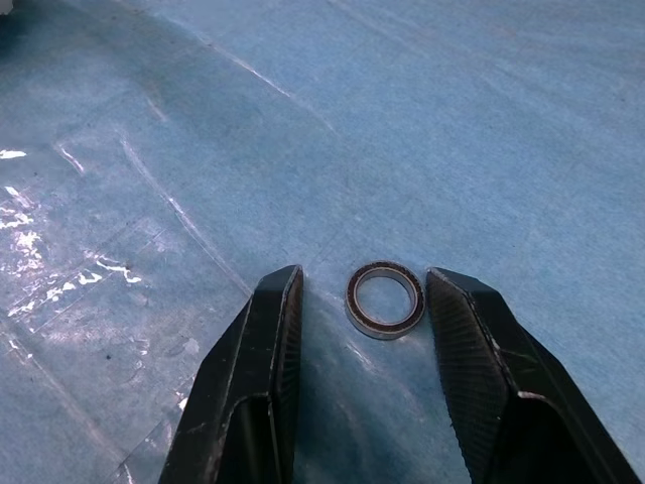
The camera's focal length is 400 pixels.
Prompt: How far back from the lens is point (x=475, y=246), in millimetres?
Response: Looks like 116 mm.

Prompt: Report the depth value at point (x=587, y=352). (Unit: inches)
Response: Close to 4.0 in.

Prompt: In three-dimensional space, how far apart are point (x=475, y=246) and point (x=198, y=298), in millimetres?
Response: Around 80 mm, point to point.

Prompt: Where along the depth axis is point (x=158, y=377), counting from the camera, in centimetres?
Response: About 9.7 cm from the camera.

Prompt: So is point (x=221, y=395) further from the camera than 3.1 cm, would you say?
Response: Yes

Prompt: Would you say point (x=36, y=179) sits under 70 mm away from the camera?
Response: No

